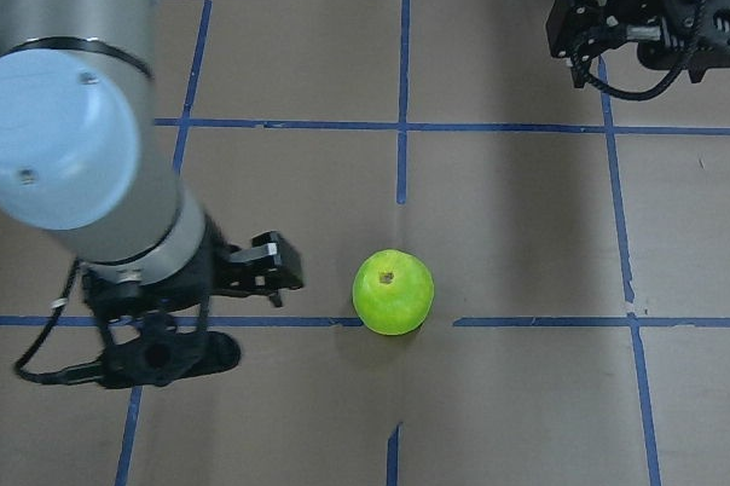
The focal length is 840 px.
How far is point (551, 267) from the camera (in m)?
0.890
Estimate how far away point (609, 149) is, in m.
0.972
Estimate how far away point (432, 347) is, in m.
0.838
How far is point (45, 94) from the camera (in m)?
0.391
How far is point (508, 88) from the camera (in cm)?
99.9
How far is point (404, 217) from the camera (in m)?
0.911
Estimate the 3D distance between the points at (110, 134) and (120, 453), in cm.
48.7
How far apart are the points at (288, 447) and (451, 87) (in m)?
0.446
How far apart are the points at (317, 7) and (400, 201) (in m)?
0.295
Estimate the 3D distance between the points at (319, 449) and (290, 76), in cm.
43.6
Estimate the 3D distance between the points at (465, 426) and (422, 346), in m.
0.089
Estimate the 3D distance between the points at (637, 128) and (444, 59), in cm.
24.6
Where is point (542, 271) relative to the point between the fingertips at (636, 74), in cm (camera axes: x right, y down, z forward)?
-5.3, 17.4, 23.3
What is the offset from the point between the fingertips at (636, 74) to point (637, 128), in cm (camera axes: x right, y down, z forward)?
6.8, 1.6, 33.2
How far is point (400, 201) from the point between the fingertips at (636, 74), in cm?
34.7
